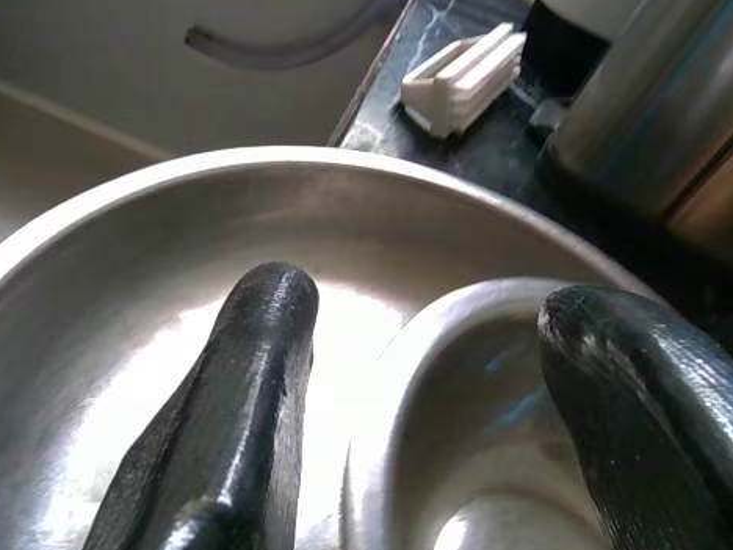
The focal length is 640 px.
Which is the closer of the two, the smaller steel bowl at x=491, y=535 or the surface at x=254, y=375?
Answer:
Should be the surface at x=254, y=375.
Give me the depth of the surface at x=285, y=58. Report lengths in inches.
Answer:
I'd estimate 17.5in.
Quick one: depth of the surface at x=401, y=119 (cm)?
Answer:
Somewhere near 26.0cm.
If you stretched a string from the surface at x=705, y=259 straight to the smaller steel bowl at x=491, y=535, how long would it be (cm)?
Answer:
Somewhere around 16.5cm.
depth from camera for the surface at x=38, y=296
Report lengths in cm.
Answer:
The camera is 12.0cm from the surface at x=38, y=296.
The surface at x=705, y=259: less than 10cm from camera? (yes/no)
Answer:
No
